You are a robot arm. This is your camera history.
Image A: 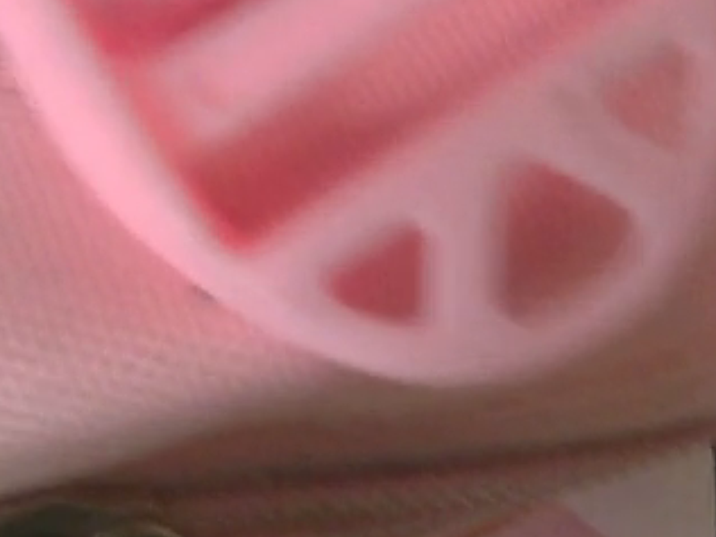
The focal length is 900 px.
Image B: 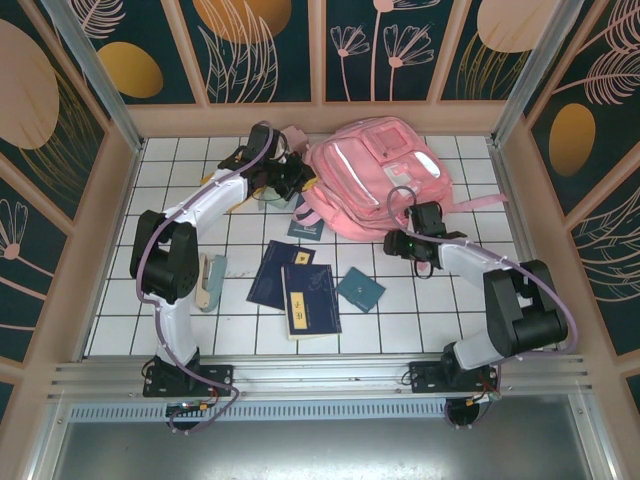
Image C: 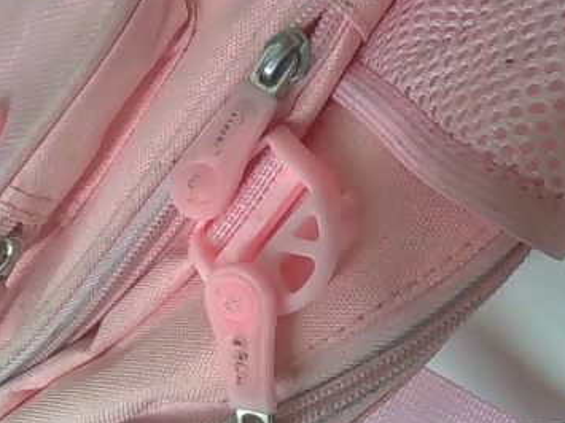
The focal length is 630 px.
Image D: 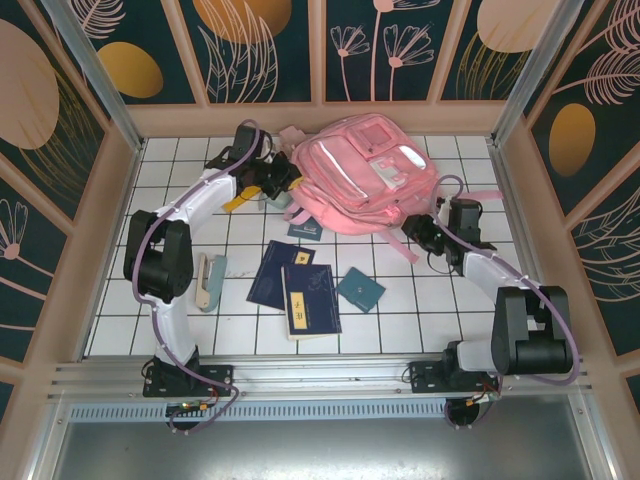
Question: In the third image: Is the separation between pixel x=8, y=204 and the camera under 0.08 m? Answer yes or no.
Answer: no

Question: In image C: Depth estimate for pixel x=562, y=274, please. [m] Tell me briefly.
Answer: Looks like 0.159 m.

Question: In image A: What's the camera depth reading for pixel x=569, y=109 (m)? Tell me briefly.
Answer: Estimated at 0.069 m.

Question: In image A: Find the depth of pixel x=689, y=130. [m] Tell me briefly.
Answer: 0.070 m or so.

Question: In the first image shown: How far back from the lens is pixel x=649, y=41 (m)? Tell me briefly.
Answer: Close to 0.069 m.

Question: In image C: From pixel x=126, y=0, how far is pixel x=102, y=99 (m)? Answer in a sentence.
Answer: It comes to 0.026 m.

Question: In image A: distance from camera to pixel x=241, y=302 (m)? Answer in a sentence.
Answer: The depth is 0.069 m.

